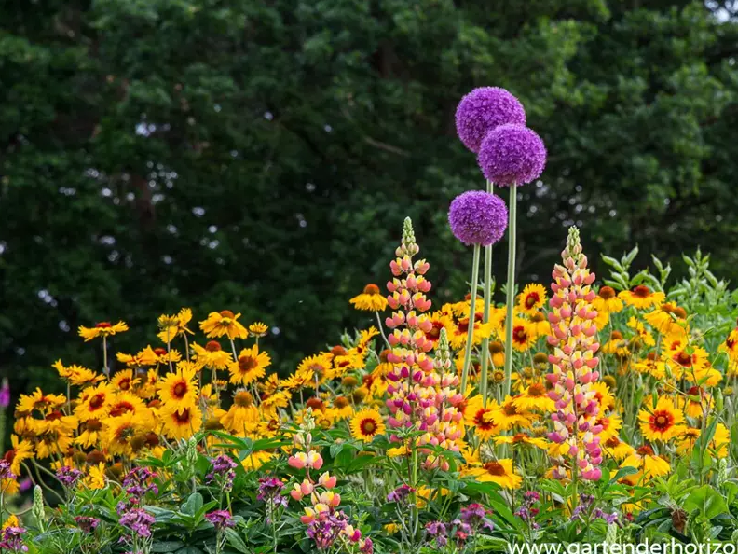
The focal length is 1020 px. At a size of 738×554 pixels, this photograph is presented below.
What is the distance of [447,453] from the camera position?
243cm

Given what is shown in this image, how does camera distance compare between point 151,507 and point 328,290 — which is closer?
point 151,507

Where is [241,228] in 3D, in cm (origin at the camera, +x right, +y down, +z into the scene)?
(-155, -58, 1245)

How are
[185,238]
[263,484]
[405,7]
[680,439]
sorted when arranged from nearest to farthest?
[263,484], [680,439], [405,7], [185,238]

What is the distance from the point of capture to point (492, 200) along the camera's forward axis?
316 cm

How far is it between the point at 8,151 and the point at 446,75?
217 inches

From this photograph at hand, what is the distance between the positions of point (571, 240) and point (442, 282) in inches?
349

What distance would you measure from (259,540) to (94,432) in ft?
3.23

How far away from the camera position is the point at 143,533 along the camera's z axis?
1.98 m

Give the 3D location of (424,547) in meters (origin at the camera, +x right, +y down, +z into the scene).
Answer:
(0.13, 0.61, 2.31)

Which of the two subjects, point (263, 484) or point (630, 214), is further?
point (630, 214)

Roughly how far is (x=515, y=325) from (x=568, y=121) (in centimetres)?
812

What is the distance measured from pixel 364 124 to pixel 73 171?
3.34m

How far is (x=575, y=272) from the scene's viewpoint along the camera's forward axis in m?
2.46

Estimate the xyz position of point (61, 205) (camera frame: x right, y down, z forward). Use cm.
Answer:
(-347, -80, 1155)

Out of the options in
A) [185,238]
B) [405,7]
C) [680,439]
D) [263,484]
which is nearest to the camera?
[263,484]

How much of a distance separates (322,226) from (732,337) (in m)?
9.60

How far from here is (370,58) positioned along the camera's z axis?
12.2 meters

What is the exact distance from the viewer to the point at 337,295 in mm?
11187

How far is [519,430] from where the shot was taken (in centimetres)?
292

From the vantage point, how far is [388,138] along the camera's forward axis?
12233mm

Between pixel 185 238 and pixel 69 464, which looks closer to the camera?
pixel 69 464

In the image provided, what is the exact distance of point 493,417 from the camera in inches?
108
